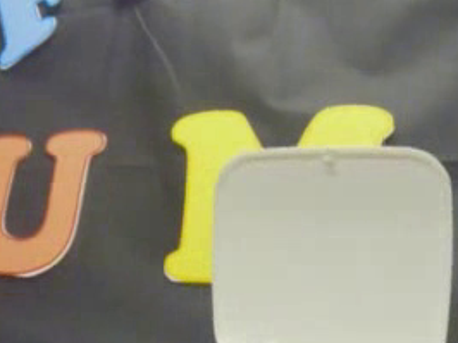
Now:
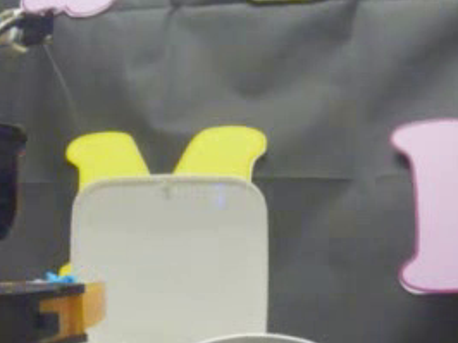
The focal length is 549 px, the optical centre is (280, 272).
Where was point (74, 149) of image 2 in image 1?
[181, 128]
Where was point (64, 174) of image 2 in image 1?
[170, 156]
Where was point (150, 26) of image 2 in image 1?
[257, 1]
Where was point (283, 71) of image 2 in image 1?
[403, 49]
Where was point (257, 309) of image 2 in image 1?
[440, 297]
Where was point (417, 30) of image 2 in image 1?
out of view
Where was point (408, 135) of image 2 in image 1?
out of view
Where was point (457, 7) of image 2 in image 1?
out of view
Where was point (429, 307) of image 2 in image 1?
out of view
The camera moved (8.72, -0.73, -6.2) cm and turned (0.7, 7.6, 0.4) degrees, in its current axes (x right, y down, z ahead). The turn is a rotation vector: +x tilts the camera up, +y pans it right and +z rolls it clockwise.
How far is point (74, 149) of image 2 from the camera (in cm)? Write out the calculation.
In image 1: (181, 128)
Lens distortion: too large to triangulate
Estimated depth ≈ 90.1 cm
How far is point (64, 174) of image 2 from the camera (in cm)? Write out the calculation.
In image 1: (170, 156)
Lens distortion: too large to triangulate
Estimated depth ≈ 90.3 cm
